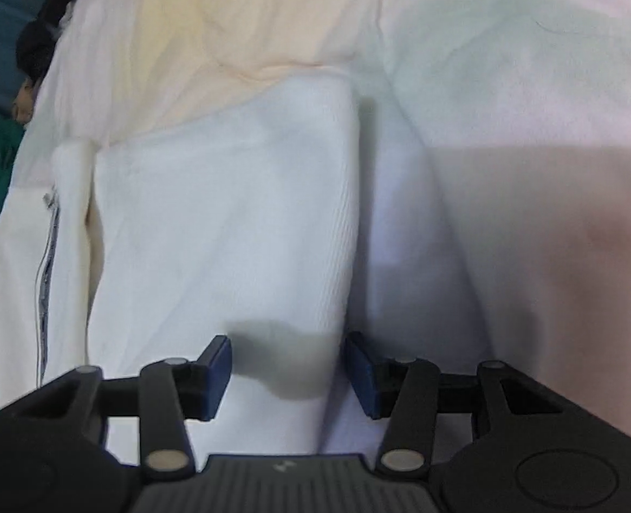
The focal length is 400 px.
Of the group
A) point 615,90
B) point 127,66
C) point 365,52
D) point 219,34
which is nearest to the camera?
point 615,90

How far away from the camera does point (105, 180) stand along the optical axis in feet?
0.931

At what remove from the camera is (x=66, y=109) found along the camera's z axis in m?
0.445

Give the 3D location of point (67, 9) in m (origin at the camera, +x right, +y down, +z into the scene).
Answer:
(-1.005, -1.031, 1.203)

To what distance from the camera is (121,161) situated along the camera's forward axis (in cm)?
27.1

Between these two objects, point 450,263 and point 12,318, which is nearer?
point 450,263

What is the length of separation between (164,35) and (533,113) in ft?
1.110

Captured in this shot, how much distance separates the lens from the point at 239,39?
10.45 inches

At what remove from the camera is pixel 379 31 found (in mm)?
196

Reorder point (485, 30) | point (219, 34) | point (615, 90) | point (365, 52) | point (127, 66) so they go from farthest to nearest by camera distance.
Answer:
point (127, 66) > point (219, 34) > point (365, 52) > point (485, 30) > point (615, 90)

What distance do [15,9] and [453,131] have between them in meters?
1.873

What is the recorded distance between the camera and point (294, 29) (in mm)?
234

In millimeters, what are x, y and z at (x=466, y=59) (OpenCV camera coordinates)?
(72, -92, 164)

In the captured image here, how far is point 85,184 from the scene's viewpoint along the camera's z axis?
297mm

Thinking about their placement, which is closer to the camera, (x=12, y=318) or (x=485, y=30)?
(x=485, y=30)

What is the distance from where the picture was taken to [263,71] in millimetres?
246

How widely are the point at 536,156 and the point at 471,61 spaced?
57mm

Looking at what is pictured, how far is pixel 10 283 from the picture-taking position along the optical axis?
0.390 meters

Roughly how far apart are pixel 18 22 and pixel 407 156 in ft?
6.091

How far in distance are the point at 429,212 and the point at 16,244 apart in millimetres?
494

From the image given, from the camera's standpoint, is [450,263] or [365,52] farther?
[365,52]

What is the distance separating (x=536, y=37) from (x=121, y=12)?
18.68 inches

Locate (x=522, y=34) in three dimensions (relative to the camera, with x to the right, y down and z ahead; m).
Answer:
(0.098, -0.101, 0.148)
